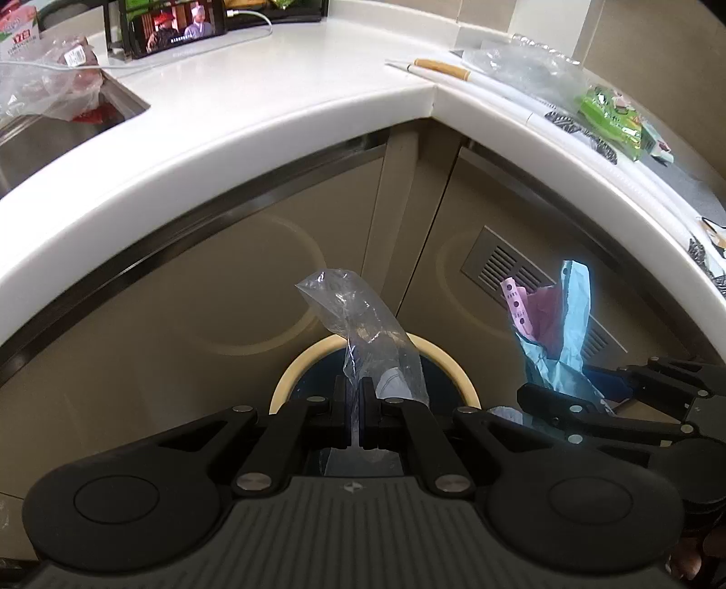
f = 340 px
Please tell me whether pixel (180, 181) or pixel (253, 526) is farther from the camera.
pixel (180, 181)
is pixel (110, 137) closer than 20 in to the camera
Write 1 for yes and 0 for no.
1
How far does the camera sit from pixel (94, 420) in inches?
9.0
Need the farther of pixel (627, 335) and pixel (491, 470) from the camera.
pixel (627, 335)
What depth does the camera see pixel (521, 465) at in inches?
2.4
